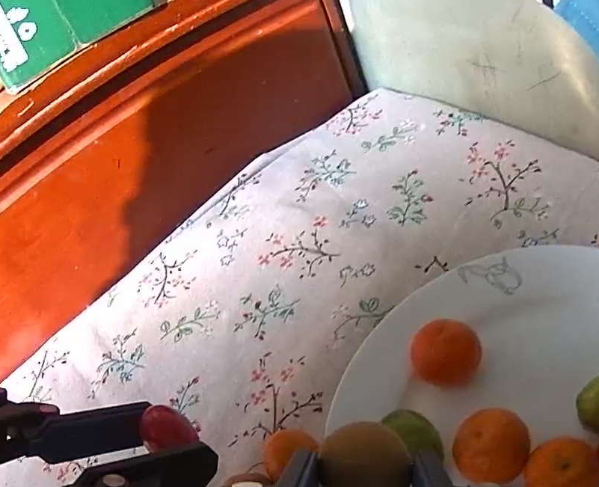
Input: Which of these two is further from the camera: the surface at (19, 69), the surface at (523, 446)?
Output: surface at (19, 69)
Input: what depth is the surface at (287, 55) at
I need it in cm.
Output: 44.2
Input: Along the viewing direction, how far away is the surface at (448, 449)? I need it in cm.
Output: 22.6
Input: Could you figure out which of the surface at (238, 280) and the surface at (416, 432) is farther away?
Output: surface at (238, 280)
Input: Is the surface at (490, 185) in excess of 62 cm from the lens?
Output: no
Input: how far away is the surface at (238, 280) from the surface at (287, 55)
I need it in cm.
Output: 19.5
